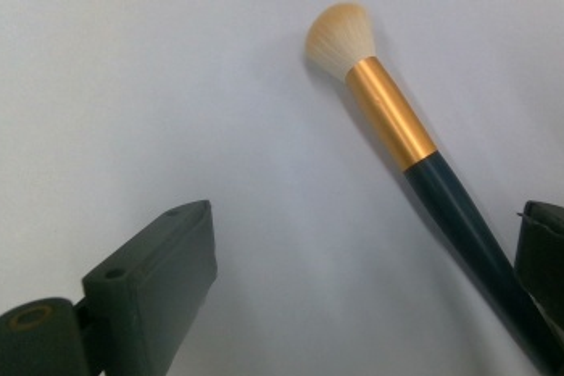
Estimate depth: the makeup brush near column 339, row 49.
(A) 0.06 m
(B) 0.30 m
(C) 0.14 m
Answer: (C)
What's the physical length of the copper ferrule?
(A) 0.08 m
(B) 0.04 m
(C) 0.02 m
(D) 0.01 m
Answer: (B)
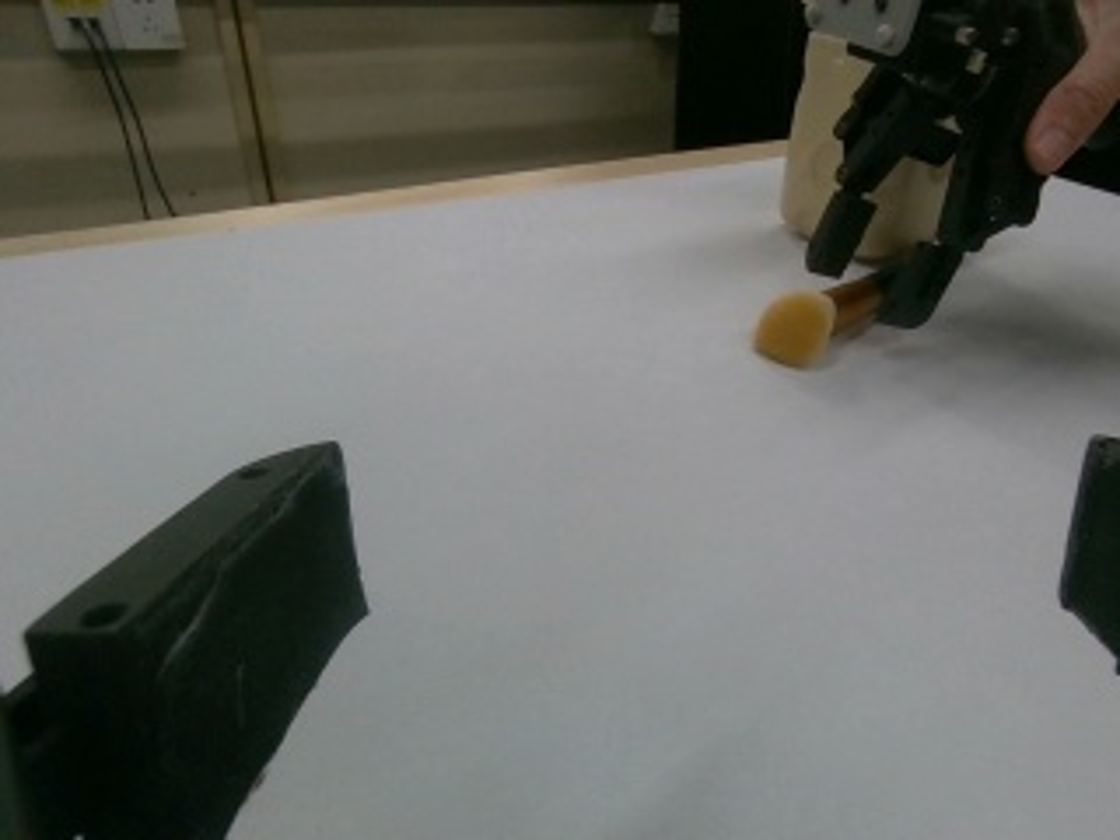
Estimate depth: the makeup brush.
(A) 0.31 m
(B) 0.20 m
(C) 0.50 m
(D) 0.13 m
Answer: (A)
